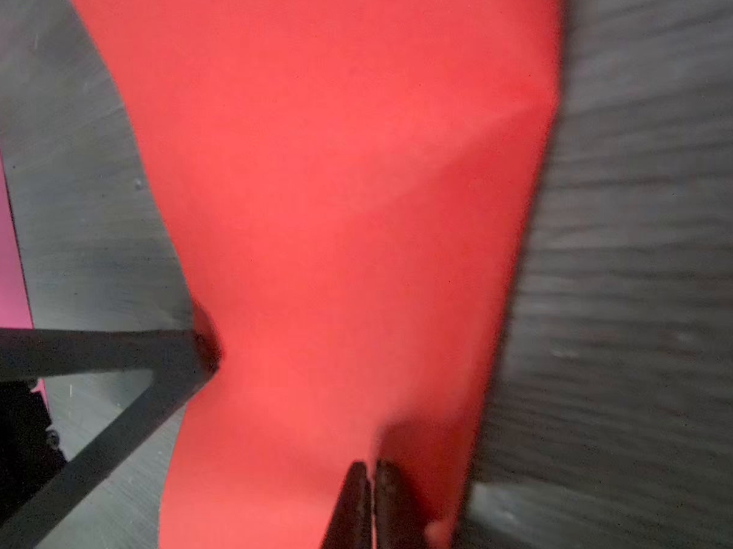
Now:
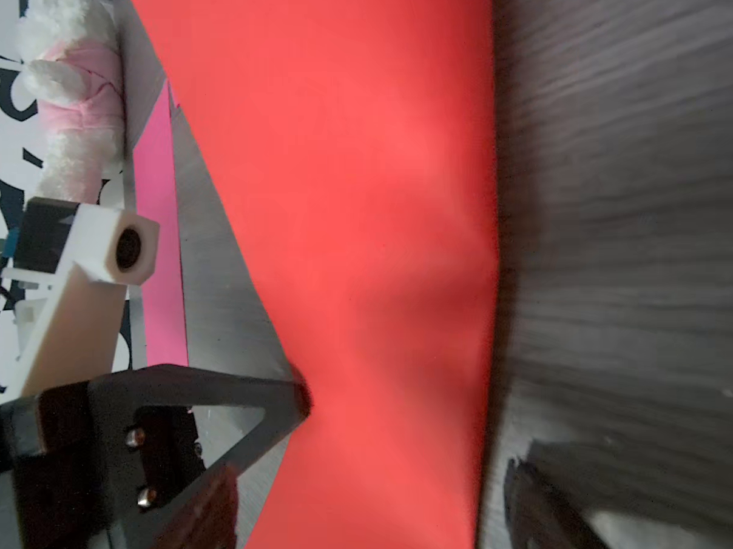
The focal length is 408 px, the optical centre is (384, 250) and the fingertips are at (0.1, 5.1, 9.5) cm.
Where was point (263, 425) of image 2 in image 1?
[151, 392]
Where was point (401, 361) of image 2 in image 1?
[373, 280]
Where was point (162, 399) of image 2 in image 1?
out of view
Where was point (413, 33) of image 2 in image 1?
out of view
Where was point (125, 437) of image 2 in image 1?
out of view
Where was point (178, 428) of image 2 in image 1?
[14, 414]
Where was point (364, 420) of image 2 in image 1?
[310, 361]
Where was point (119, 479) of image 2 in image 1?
out of view
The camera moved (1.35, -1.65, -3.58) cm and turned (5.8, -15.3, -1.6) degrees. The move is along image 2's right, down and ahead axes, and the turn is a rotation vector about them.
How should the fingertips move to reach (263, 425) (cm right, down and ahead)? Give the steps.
Same point in image 1: (151, 392)
Lens distortion: small
Without the rotation = (151, 392) rotated by (-5.8, 15.3, 1.6) degrees = (269, 417)
Disparity in y = 417 - 425 = -8 px, too small to triangulate
Depth by eye ≈ 16.8 cm
Right of the camera ≈ -5.0 cm
Down from the camera ≈ 6.7 cm
Offset = (right, down, depth) - fingertips = (-5.0, 6.7, 16.8) - (0.1, 5.1, 9.5) = (-5.1, 1.6, 7.3) cm
Would the fingertips close on that exact spot? no
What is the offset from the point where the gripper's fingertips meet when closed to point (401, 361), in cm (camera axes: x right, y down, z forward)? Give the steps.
Same point in image 1: (373, 280)
Lens distortion: small
Without the rotation = (373, 280) rotated by (-5.8, 15.3, 1.6) degrees = (483, 325)
Disparity in x = 483 - 401 = 82 px
Pixels from centre = 483 - 384 = 99 px
Depth = (focal length * move right - pixels from centre * move ahead) / disparity = (408 * 1.35 - 99 * (-3.58)) / 82 = (550.8 - (-354.42)) / 82 = 905.22 / 82 = 11.0 cm
Right of the camera ≈ 0.5 cm
Down from the camera ≈ 2.8 cm
Offset = (right, down, depth) - fingertips = (0.5, 2.8, 11.0) - (0.1, 5.1, 9.5) = (0.4, -2.3, 1.5) cm
Would the fingertips close on that exact spot? no
